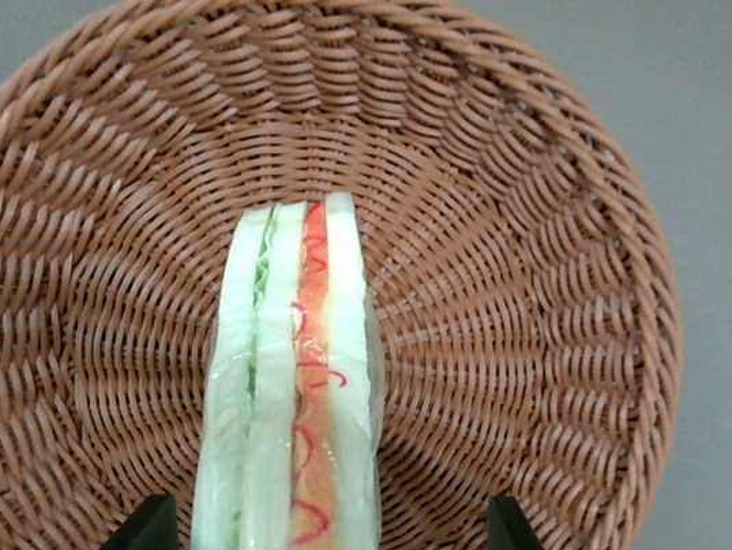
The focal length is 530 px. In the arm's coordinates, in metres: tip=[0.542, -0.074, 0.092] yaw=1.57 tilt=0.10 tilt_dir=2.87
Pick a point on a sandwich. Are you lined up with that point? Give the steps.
Sandwich: at (295, 422)
Going straight down, the gripper lands at: (336, 504)
Gap right in the picture ≈ -0.010 m
Gap up in the picture ≈ 0.029 m
Picture right, in the arm's axes = (cos(yaw), sin(yaw)) = (cos(1.57), sin(1.57)) = (0.001, 1.000)
Picture up, in the arm's axes = (-sin(yaw), cos(yaw)) = (-1.000, 0.001)
Move = gap right × picture right + gap up × picture up = -0.010 × (0.001, 1.000) + 0.029 × (-1.000, 0.001) = (-0.029, -0.010) m
New position = tip + move = (0.542, -0.074) + (-0.029, -0.010) = (0.513, -0.084) m
Distance to move = √((-0.029)² + (-0.010)²) = 0.031 m
Lined up (within 0.02 m)? 0.031 ≥ 0.02, so no
